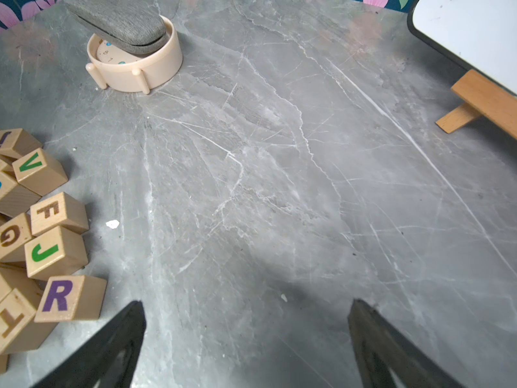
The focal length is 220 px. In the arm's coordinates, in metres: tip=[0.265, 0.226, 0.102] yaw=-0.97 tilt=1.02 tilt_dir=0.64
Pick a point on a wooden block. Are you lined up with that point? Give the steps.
Wooden block: at (57, 255)
Where the gripper would land if it went straight down: (248, 322)
Offset right in the picture ≈ -0.154 m
Offset up in the picture ≈ 0.041 m
Picture right, in the arm's axes = (cos(yaw), sin(yaw)) = (cos(-0.97), sin(-0.97)) = (0.565, -0.825)
Picture up, in the arm's axes = (-sin(yaw), cos(yaw)) = (0.825, 0.565)
Move = offset right × picture right + offset up × picture up = -0.154 × (0.565, -0.825) + 0.041 × (0.825, 0.565) = (-0.053, 0.150) m
Goal = tip + move = (0.265, 0.226) + (-0.053, 0.150) = (0.212, 0.376) m
Distance to move = √((-0.053)² + 0.150²) = 0.159 m
Lined up (within 0.02 m)? 0.159 ≥ 0.02, so no
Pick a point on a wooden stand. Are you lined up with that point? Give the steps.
Wooden stand: at (490, 101)
Where the gripper would land if it went straight down: (248, 322)
Offset right in the picture ≈ 0.224 m
Offset up in the picture ≈ 0.162 m
Picture right, in the arm's axes = (cos(yaw), sin(yaw)) = (cos(-0.97), sin(-0.97)) = (0.565, -0.825)
Picture up, in the arm's axes = (-sin(yaw), cos(yaw)) = (0.825, 0.565)
Move = offset right × picture right + offset up × picture up = 0.224 × (0.565, -0.825) + 0.162 × (0.825, 0.565) = (0.260, -0.093) m
Goal = tip + move = (0.265, 0.226) + (0.260, -0.093) = (0.525, 0.133) m
Distance to move = √(0.260² + (-0.093)²) = 0.276 m
Lined up (within 0.02 m)? 0.276 ≥ 0.02, so no
